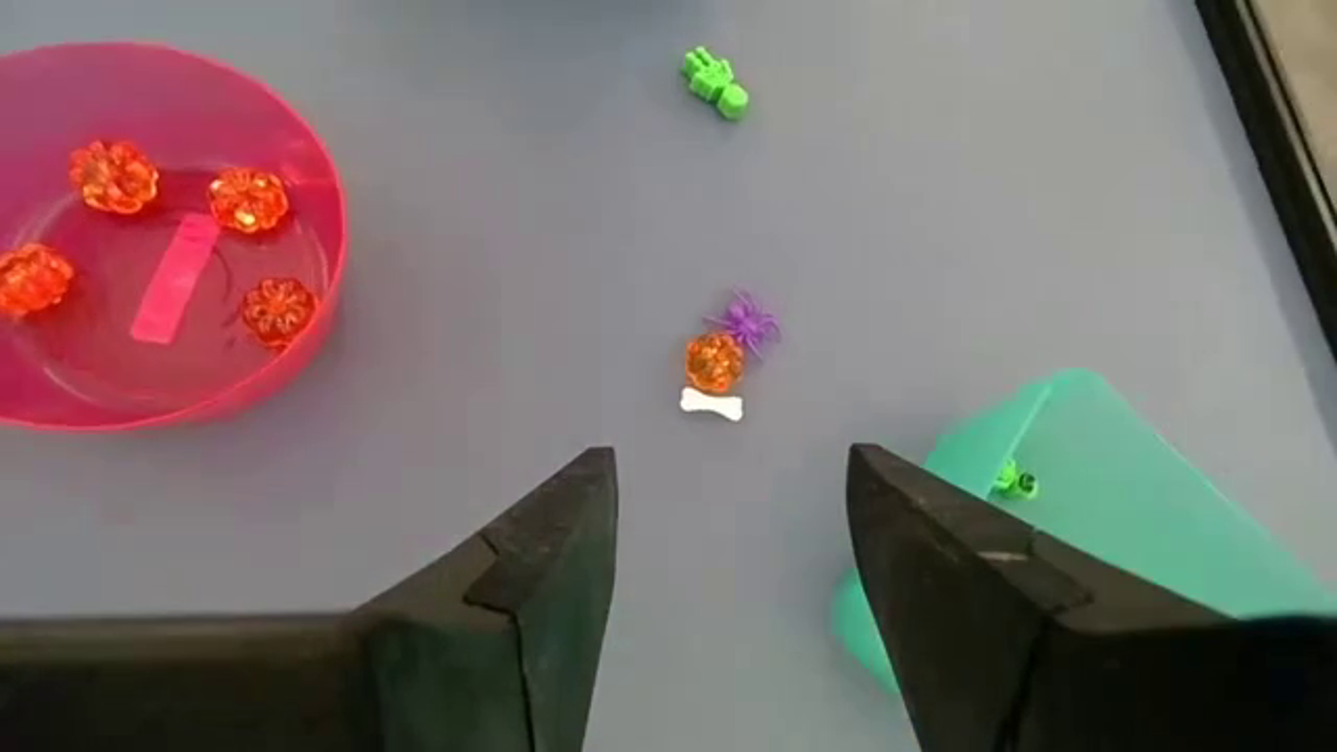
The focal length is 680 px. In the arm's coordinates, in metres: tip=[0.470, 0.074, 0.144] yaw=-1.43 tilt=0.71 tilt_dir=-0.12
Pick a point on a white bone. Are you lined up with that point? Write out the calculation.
White bone: at (698, 404)
Going straight down, the gripper lands at: (609, 550)
Offset right in the image ≈ 0.033 m
Offset up in the image ≈ 0.055 m
Image right, in the arm's axes = (cos(yaw), sin(yaw)) = (cos(-1.43), sin(-1.43)) = (0.140, -0.990)
Image up, in the arm's axes = (-sin(yaw), cos(yaw)) = (0.990, 0.140)
Move = offset right × image right + offset up × image up = 0.033 × (0.140, -0.990) + 0.055 × (0.990, 0.140) = (0.059, -0.025) m
New position = tip + move = (0.470, 0.074) + (0.059, -0.025) = (0.529, 0.049) m
Distance to move = √(0.059² + (-0.025)²) = 0.064 m
Lined up (within 0.02 m)? 0.064 ≥ 0.02, so no
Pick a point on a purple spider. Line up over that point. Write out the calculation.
Purple spider: at (744, 322)
Going straight down, the gripper lands at: (609, 550)
Offset right in the image ≈ 0.053 m
Offset up in the image ≈ 0.091 m
Image right, in the arm's axes = (cos(yaw), sin(yaw)) = (cos(-1.43), sin(-1.43)) = (0.140, -0.990)
Image up, in the arm's axes = (-sin(yaw), cos(yaw)) = (0.990, 0.140)
Move = offset right × image right + offset up × image up = 0.053 × (0.140, -0.990) + 0.091 × (0.990, 0.140) = (0.098, -0.040) m
New position = tip + move = (0.470, 0.074) + (0.098, -0.040) = (0.568, 0.034) m
Distance to move = √(0.098² + (-0.040)²) = 0.106 m
Lined up to begin with (within 0.02 m)? 0.106 ≥ 0.02, so no
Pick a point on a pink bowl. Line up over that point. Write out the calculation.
Pink bowl: at (90, 379)
Going straight down, the gripper lands at: (609, 550)
Offset right in the image ≈ -0.170 m
Offset up in the image ≈ 0.048 m
Image right, in the arm's axes = (cos(yaw), sin(yaw)) = (cos(-1.43), sin(-1.43)) = (0.140, -0.990)
Image up, in the arm's axes = (-sin(yaw), cos(yaw)) = (0.990, 0.140)
Move = offset right × image right + offset up × image up = -0.170 × (0.140, -0.990) + 0.048 × (0.990, 0.140) = (0.024, 0.175) m
New position = tip + move = (0.470, 0.074) + (0.024, 0.175) = (0.494, 0.249) m
Distance to move = √(0.024² + 0.175²) = 0.177 m
Lined up to begin with (within 0.02 m)? 0.177 ≥ 0.02, so no
